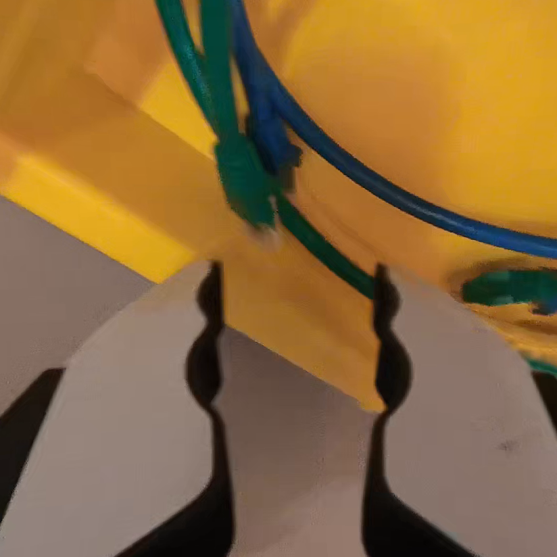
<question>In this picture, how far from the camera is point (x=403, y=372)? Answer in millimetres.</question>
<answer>93 mm.</answer>
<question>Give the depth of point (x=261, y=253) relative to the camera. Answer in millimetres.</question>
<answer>160 mm.</answer>
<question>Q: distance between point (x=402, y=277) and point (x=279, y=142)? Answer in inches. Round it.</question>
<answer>2 in.</answer>
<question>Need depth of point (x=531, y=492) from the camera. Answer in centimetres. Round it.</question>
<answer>7 cm.</answer>
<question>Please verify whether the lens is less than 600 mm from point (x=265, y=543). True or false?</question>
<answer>True.</answer>
